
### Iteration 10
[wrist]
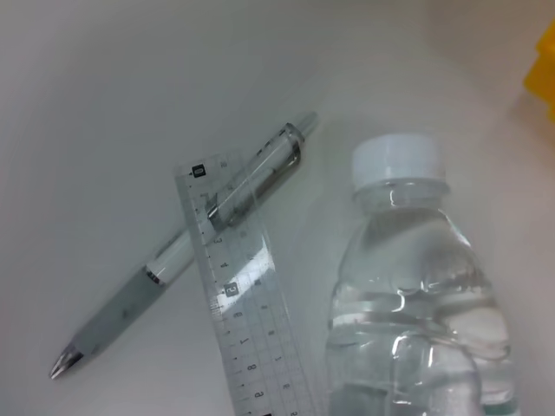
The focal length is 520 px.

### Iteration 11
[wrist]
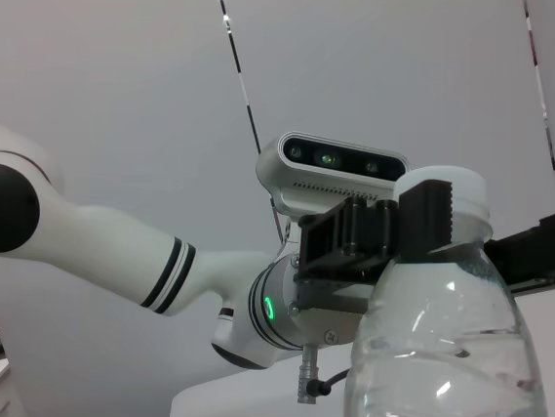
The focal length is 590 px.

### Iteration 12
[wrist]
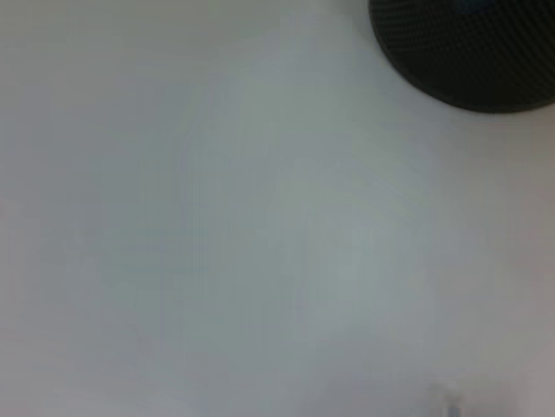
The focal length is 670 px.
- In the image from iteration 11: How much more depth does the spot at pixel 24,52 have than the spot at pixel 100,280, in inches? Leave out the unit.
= 12.0
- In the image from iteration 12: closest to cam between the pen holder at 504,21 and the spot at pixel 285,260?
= pen holder at 504,21
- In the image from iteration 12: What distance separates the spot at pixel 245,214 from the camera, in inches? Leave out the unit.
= 8.2
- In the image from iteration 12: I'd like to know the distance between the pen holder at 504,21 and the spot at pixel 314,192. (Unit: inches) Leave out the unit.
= 2.9
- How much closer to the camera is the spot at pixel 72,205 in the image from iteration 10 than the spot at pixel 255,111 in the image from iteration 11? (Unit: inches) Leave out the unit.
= 22.8
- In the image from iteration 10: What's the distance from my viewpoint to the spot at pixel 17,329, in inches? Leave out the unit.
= 8.5
